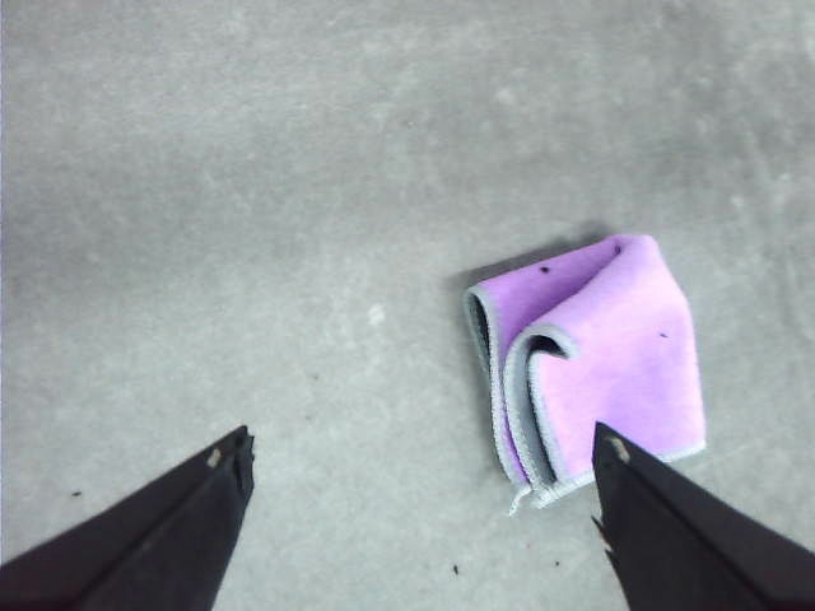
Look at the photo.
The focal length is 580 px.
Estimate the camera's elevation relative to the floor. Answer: 0.29 meters
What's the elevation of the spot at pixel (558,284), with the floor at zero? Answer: 0.02 meters
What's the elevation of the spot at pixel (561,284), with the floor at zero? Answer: 0.02 meters
